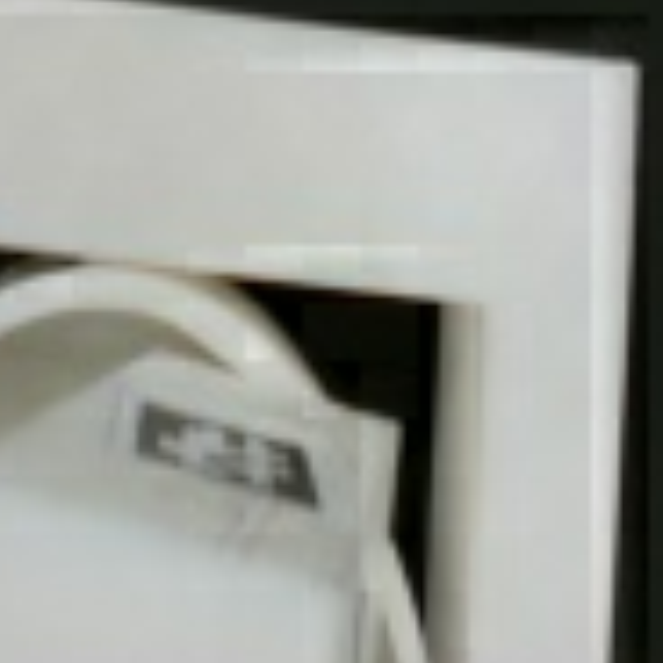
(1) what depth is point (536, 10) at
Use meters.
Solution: 0.189
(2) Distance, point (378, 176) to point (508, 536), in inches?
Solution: 1.4
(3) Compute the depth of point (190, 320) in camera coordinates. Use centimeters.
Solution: 15.7
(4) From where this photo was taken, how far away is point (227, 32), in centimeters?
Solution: 15.4
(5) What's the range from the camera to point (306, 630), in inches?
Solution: 3.8
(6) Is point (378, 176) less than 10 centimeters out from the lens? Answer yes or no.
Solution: no
